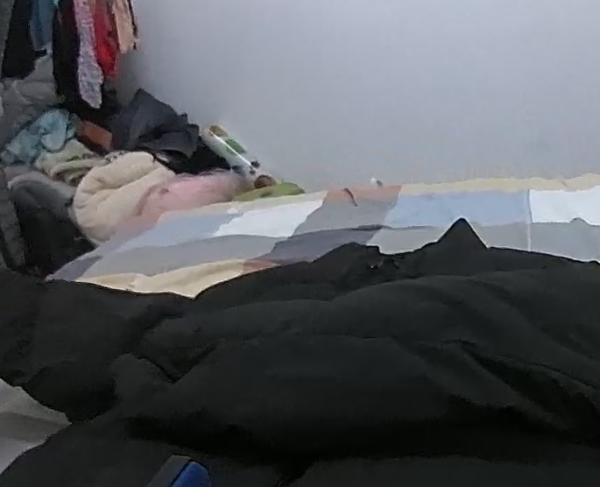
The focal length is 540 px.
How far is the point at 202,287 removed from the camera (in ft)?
2.765

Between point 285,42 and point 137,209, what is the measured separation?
87.2 cm

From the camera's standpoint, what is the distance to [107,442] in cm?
45.0

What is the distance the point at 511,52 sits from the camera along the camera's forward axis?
1765 mm

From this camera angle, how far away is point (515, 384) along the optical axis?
1.043ft

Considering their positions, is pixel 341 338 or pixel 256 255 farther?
pixel 256 255

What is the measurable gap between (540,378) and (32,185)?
2.177m

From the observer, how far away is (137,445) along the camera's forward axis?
0.428 metres

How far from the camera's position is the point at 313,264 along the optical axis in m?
0.685

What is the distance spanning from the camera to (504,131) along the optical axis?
188.1 centimetres

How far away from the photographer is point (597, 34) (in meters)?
1.600

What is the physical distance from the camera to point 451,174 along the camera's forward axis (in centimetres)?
202.9

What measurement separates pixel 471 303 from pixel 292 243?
0.594 meters

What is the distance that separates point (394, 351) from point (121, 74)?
244.7cm

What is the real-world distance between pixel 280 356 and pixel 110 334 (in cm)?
22.3

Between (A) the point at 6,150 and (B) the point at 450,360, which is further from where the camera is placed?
(A) the point at 6,150

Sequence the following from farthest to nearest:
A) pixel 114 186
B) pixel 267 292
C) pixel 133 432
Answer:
pixel 114 186, pixel 267 292, pixel 133 432

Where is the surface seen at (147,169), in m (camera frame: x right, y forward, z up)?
(-0.624, 2.107, 0.303)

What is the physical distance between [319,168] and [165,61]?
884 millimetres

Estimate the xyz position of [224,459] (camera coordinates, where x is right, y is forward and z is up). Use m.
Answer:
(-0.062, 0.380, -0.159)

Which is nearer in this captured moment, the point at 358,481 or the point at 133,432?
the point at 358,481

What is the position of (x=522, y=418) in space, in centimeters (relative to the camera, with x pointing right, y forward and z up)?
(14.1, 31.0, -11.2)

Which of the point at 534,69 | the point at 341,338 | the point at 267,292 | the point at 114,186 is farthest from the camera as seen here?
the point at 114,186
